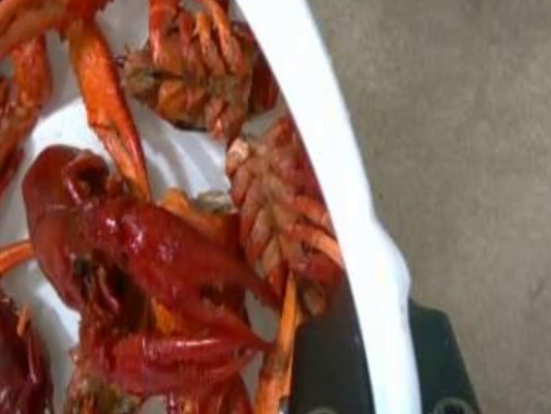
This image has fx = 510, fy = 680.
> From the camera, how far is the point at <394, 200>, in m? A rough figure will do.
about 0.73 meters
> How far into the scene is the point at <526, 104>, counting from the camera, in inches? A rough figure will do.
about 25 inches
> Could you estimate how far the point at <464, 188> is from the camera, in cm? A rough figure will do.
about 68 centimeters
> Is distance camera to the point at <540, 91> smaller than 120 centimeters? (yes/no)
yes
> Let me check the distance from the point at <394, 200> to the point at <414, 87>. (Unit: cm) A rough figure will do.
about 12 centimeters
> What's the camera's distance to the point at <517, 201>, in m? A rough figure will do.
about 0.65 meters
